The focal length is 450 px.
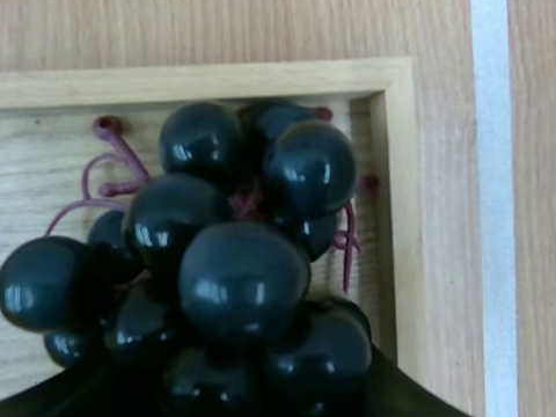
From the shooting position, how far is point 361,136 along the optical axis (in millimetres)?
127

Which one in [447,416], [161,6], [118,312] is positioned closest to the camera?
[447,416]

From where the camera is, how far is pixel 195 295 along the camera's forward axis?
0.257 feet

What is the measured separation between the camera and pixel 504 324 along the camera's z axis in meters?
0.14

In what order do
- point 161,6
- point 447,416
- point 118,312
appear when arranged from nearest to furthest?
1. point 447,416
2. point 118,312
3. point 161,6

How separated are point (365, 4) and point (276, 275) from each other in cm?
9.3

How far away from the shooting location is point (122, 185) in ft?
0.41

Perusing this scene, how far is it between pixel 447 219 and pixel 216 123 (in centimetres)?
8.0

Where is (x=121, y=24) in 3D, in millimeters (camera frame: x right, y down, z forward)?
(-44, -52, 129)

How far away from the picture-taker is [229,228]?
0.08m

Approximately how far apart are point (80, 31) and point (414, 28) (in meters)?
0.10

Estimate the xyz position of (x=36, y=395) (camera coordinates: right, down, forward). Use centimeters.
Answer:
(-4.5, 3.5, 8.4)

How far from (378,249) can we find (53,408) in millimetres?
88

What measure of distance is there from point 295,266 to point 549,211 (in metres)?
0.10

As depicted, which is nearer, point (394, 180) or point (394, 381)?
point (394, 381)

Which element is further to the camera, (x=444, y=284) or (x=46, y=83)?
(x=444, y=284)

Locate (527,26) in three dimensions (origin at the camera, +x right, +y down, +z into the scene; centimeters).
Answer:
(7.7, -5.7, 13.6)

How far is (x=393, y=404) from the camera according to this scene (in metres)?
0.08

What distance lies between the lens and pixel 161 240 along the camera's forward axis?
3.65 inches

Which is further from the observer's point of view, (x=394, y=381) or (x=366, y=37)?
(x=366, y=37)

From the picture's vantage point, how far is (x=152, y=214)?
0.305 ft

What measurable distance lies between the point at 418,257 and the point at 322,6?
0.08m

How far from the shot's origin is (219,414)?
85 millimetres
